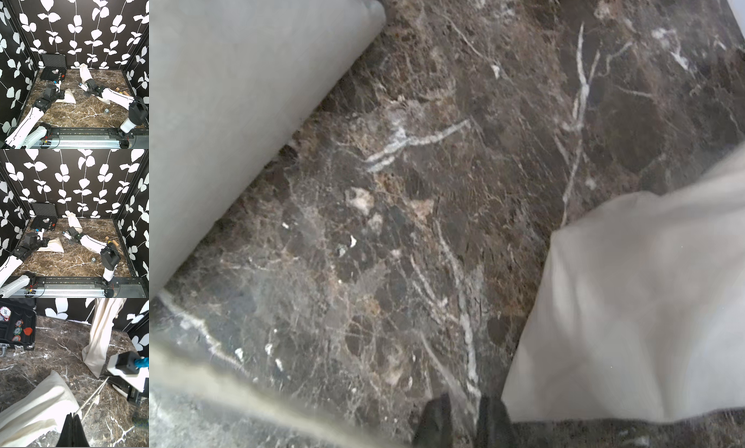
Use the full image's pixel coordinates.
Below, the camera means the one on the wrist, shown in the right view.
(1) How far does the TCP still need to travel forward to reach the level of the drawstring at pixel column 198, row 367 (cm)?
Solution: Approx. 6.0 cm.
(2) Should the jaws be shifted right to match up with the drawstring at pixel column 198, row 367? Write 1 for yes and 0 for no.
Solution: 0
